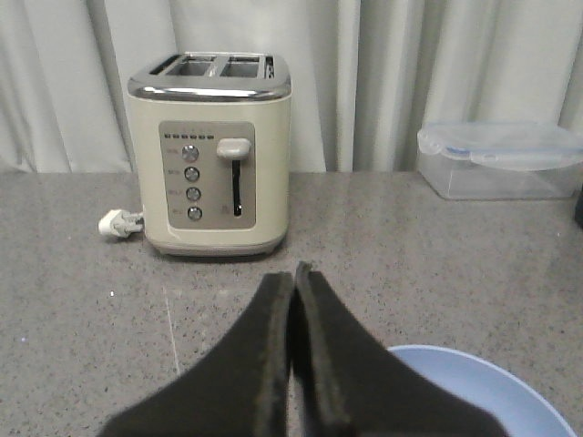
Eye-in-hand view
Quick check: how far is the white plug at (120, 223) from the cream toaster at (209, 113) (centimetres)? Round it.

18

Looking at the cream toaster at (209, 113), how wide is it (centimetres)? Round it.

14

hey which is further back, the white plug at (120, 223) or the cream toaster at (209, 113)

white plug

